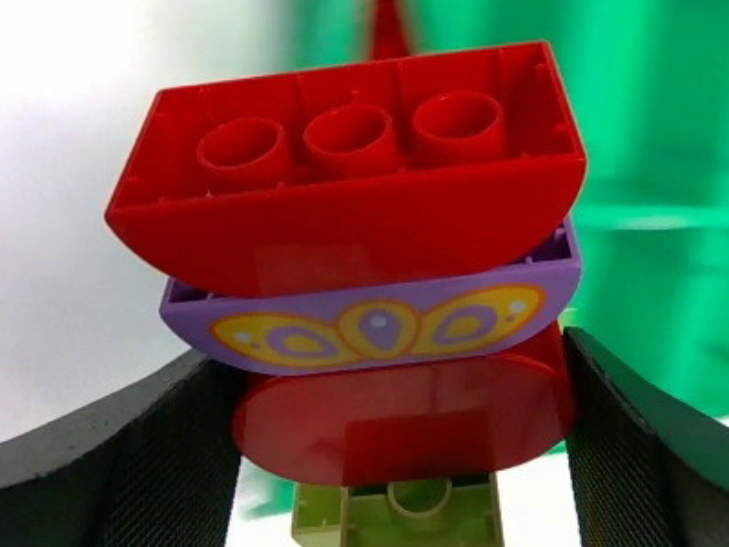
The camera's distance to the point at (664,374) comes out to 41.3cm.
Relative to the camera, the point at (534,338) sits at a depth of 11.7cm.
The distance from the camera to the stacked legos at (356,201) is 8.7cm.
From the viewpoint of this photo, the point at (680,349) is 40.8cm away.
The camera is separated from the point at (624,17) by 40.0cm.
